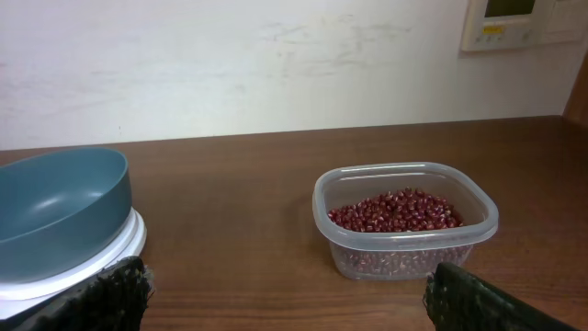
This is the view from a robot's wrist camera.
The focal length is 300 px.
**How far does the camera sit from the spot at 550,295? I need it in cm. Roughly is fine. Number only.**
27

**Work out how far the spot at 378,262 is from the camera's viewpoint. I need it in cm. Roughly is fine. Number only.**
26

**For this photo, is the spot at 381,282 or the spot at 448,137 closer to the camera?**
spot at 381,282

